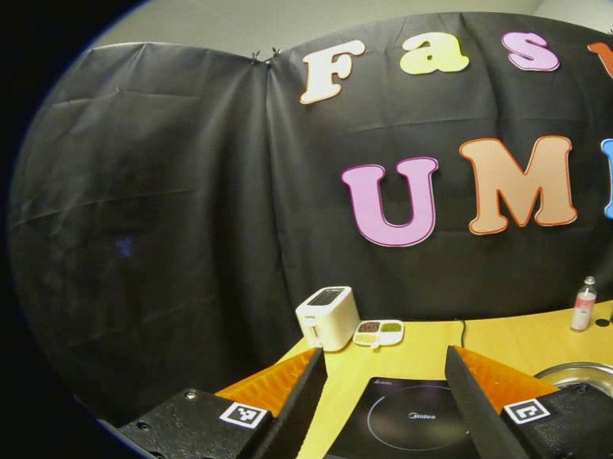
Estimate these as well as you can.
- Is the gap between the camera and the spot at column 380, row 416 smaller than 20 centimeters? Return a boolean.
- False
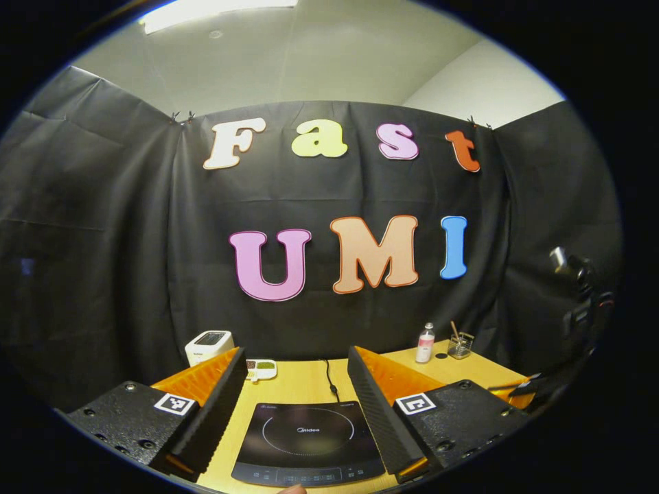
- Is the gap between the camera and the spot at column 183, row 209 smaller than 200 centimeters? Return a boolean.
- True
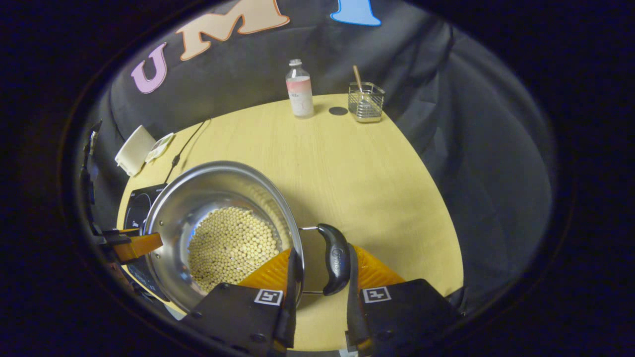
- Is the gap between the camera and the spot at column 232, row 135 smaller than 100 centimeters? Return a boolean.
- True
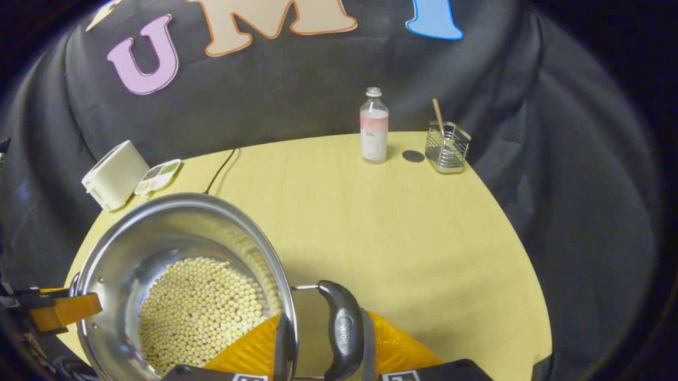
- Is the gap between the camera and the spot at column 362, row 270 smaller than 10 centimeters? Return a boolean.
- False
